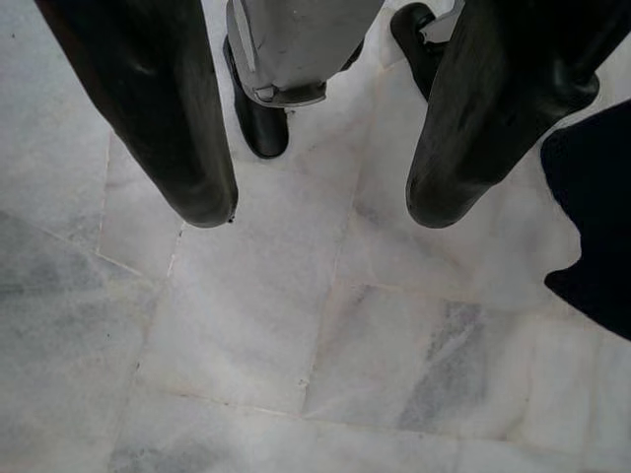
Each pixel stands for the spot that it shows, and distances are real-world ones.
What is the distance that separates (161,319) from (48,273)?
172mm

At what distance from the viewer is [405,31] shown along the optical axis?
1.922 ft

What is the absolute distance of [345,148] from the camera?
24.48 inches

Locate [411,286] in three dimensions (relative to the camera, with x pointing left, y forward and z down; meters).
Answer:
(-0.165, 0.664, 0.075)

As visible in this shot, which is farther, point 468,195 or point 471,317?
point 471,317

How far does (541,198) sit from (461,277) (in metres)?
0.209

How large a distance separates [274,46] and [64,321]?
54.8cm

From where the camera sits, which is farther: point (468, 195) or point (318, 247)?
point (318, 247)

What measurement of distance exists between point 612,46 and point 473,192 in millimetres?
37

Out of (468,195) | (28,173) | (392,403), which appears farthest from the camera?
(392,403)

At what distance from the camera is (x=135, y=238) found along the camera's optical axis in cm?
57.9

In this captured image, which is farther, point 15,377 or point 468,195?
point 15,377

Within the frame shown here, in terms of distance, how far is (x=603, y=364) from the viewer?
764 millimetres

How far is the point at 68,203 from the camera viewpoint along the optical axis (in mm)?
557

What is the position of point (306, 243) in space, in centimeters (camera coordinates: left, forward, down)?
(1.4, 62.5, 0.2)

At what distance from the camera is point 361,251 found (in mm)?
643

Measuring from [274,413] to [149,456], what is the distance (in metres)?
0.208

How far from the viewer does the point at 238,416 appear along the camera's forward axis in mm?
626

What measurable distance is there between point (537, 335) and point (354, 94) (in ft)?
1.808

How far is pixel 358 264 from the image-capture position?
0.643 m

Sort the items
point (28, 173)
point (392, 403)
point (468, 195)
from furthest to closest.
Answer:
point (392, 403)
point (28, 173)
point (468, 195)

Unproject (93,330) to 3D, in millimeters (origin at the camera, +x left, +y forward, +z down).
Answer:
(331, 576, 132)

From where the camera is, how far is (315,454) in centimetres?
65.3
